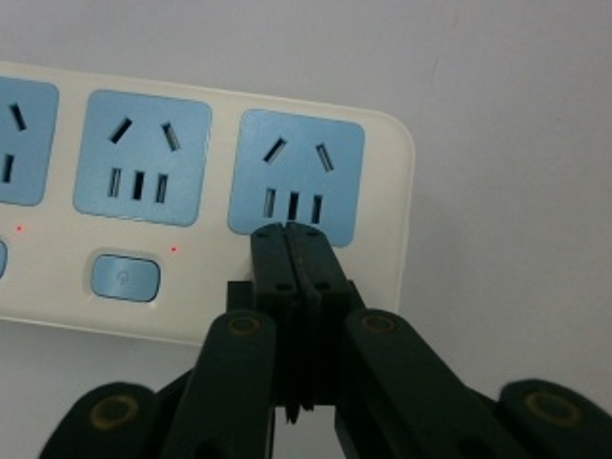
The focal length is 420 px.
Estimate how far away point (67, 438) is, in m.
0.051
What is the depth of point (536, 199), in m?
0.142
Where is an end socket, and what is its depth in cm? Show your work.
Pixel: (297, 173)
Edges: (233, 169), (359, 185)
Apparent size = √((359 − 233)² + (185 − 169)²) = 127 px
Physical size ≈ 3.4 cm
Distance = focal length × physical size ÷ apparent size = 420 × 3.4 ÷ 127 = 11.2 cm
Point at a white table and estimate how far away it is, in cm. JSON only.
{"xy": [534, 144], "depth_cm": 14.4}
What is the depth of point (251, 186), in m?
0.112
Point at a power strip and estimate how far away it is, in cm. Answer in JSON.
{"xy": [132, 192], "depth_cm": 11.2}
